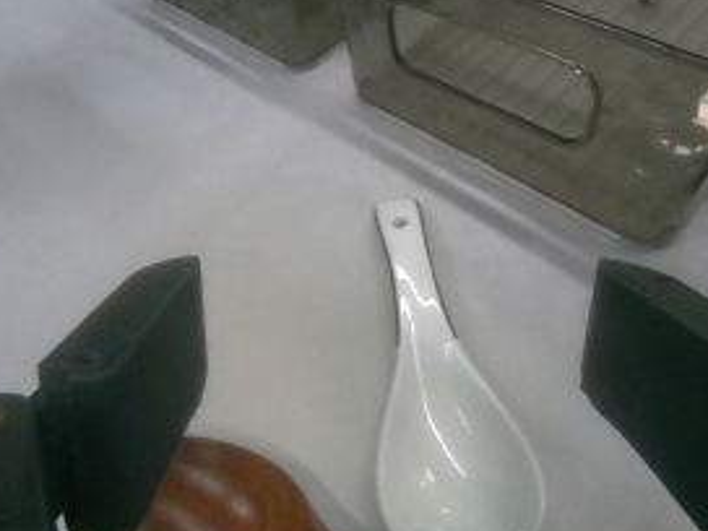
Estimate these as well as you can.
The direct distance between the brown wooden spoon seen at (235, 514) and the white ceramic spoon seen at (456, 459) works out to 6.1 centimeters.
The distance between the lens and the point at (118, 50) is 31.8 centimeters.
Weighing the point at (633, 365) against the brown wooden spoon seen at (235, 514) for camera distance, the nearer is the point at (633, 365).
